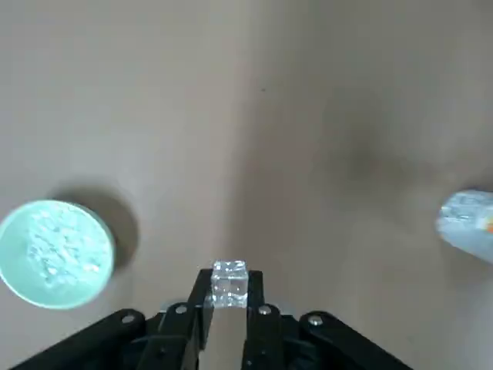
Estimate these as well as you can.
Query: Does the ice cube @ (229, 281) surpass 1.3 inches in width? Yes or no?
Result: no
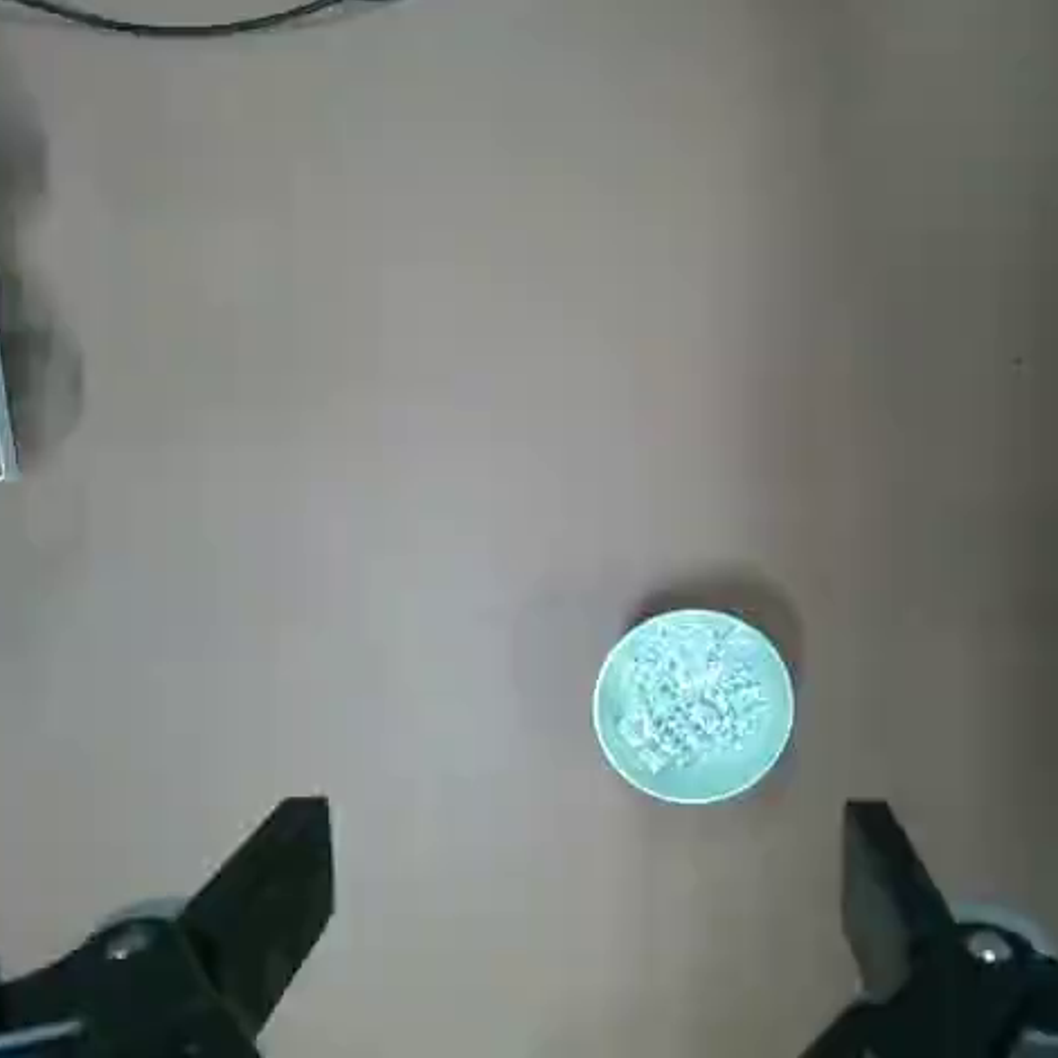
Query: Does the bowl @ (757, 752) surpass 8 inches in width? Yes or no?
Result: no
